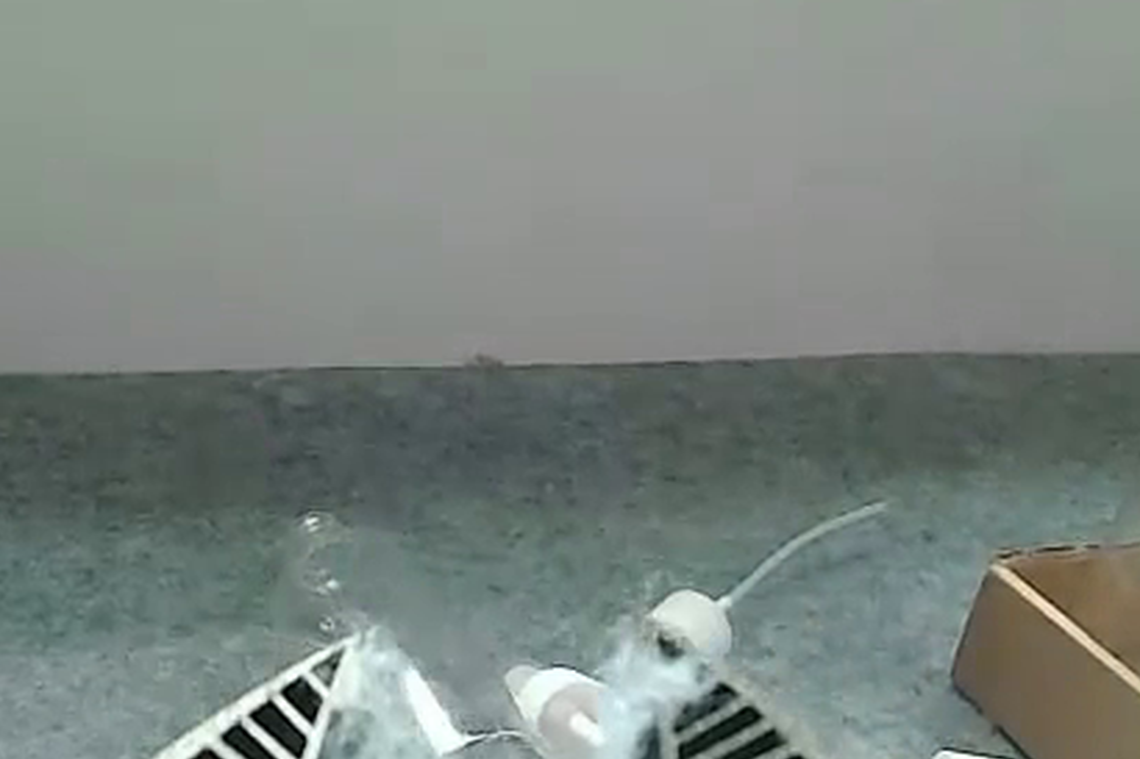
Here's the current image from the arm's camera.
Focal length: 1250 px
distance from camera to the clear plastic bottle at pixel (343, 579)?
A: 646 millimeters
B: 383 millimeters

B: 383 millimeters

